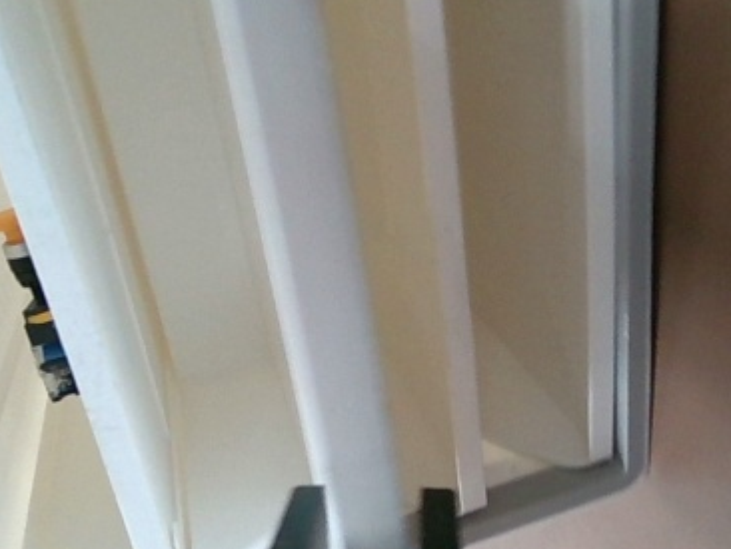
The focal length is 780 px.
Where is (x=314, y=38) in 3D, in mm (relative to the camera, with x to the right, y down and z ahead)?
(-8, -37, 123)

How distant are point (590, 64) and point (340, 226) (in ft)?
0.598

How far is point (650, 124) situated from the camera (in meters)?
0.283

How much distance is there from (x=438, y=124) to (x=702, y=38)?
94 millimetres

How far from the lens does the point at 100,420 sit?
0.899 feet

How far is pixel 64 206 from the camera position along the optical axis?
0.811 feet

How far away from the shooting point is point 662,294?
31.1 centimetres

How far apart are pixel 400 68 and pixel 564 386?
6.74 inches

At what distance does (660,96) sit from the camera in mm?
283

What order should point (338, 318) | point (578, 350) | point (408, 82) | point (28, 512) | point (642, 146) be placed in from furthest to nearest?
point (28, 512) > point (578, 350) > point (642, 146) > point (408, 82) > point (338, 318)

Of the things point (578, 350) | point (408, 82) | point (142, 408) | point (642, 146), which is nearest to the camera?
point (408, 82)

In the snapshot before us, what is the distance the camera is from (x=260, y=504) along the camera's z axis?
0.393 m

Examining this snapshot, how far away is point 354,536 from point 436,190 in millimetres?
152

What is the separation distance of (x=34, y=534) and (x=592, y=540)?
0.293 meters

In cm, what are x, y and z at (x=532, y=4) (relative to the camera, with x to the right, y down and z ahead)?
(6.1, -9.9, 27.8)

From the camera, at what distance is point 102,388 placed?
0.271 meters

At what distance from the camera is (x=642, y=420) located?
1.109ft

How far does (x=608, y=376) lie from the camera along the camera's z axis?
33.2 cm

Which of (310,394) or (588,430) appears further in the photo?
(588,430)

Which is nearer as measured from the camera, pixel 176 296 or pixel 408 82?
pixel 408 82

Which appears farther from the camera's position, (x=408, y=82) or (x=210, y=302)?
(x=210, y=302)

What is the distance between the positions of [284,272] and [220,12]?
0.042 m

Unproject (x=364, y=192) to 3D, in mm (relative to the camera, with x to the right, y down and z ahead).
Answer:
(0, -33, 312)
